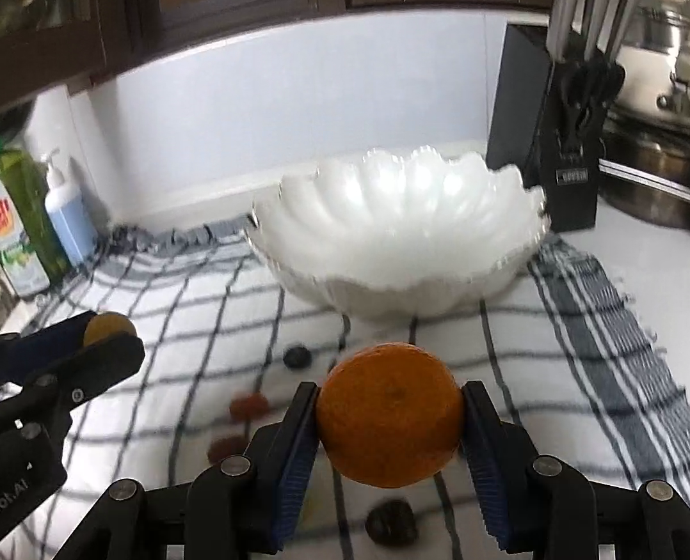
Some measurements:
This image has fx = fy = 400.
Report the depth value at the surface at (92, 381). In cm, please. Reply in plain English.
The depth of the surface at (92, 381) is 11.7 cm.

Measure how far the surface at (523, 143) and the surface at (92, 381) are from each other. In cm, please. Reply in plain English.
The surface at (92, 381) lies at a distance from the surface at (523, 143) of about 42.2 cm.

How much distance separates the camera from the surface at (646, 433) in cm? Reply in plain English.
The camera sees the surface at (646, 433) at a depth of 18.9 cm.

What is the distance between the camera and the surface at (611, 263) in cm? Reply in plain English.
The camera is separated from the surface at (611, 263) by 34.2 cm.

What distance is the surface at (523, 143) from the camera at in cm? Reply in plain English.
Seen from the camera, the surface at (523, 143) lies at a depth of 37.4 cm.

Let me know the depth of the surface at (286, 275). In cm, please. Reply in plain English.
The distance from the camera to the surface at (286, 275) is 29.5 cm.

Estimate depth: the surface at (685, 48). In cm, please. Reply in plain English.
The estimated depth of the surface at (685, 48) from the camera is 20.9 cm.

